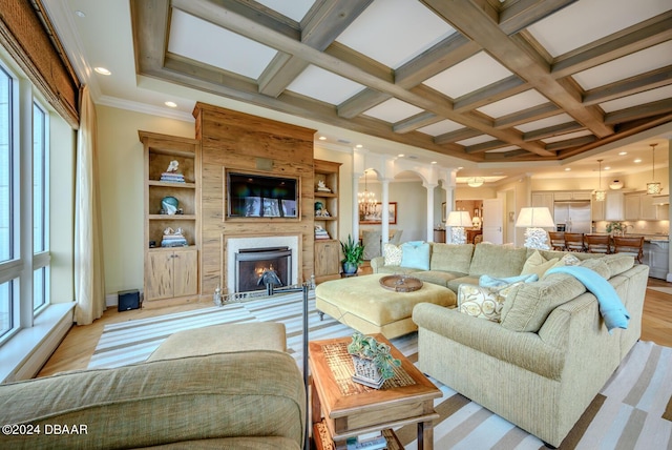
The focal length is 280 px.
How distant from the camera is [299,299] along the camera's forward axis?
421cm

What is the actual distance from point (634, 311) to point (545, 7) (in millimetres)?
2588

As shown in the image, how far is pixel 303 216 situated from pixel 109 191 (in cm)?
266

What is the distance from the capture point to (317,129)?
4.73m

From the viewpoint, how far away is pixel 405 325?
8.46ft

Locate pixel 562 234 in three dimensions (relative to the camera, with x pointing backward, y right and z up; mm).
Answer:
(-6883, 5522, -243)

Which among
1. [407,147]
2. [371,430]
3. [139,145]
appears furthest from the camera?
[407,147]

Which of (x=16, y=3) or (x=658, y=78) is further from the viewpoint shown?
(x=658, y=78)

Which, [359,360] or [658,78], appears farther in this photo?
[658,78]

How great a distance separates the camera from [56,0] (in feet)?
6.53

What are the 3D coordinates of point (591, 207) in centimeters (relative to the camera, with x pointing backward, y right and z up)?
(-849, 770, 52)

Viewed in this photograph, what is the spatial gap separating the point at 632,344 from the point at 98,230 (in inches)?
220

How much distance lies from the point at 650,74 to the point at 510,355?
408 cm

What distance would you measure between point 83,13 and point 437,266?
4598 mm

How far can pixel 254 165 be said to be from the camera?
4.21 meters

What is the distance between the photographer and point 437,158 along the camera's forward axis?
6.66 meters

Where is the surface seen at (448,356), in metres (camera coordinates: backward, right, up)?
(-1.90, 0.76, -0.89)

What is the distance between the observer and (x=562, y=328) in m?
1.41

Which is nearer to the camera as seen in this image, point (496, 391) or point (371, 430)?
point (371, 430)

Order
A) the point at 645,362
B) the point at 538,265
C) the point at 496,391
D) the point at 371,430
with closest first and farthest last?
the point at 371,430, the point at 496,391, the point at 645,362, the point at 538,265

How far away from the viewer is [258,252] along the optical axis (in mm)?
4207

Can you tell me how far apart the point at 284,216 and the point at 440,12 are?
323cm

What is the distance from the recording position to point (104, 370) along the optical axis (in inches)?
26.1
